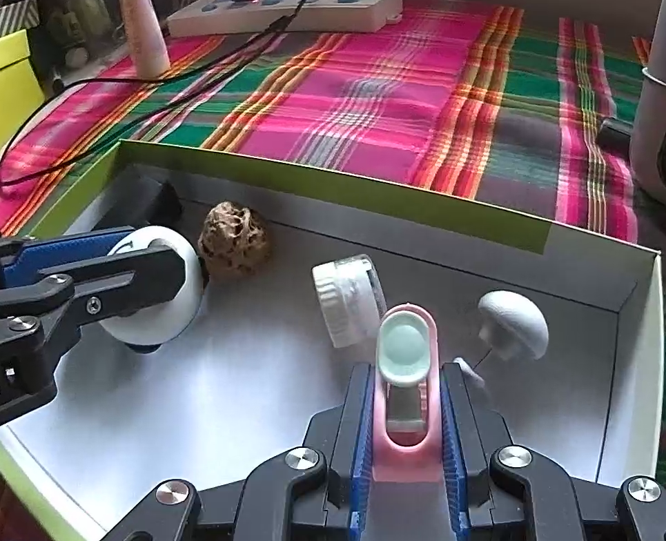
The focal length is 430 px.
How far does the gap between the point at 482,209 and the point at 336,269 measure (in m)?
0.049

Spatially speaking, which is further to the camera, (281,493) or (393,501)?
(393,501)

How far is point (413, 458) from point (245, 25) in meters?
0.401

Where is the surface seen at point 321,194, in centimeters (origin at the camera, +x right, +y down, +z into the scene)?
(-0.4, -2.8, 15.6)

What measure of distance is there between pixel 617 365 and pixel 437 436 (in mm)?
70

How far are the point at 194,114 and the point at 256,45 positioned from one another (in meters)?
0.117

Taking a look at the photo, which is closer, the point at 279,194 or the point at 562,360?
the point at 562,360

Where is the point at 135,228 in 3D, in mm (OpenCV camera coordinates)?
(-86, -18, 169)

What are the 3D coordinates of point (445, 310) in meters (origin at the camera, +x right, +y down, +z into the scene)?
(0.038, 0.014, 0.142)

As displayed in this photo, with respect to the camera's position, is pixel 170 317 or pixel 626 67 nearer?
pixel 170 317

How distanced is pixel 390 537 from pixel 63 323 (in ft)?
0.338

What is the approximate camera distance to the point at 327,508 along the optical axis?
7.1 centimetres

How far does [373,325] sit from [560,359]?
63 millimetres

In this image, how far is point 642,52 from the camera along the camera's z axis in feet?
0.884

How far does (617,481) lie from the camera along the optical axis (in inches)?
3.26

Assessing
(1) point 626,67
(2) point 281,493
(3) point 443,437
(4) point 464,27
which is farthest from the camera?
(4) point 464,27

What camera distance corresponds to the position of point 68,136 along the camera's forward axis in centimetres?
29.5

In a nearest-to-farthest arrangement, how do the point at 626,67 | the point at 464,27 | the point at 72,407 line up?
1. the point at 72,407
2. the point at 626,67
3. the point at 464,27

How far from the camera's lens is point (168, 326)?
0.143 metres

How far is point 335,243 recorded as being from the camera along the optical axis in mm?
168

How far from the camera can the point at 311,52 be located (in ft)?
0.984

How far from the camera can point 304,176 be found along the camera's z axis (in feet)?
0.500

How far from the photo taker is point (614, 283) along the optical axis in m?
0.118
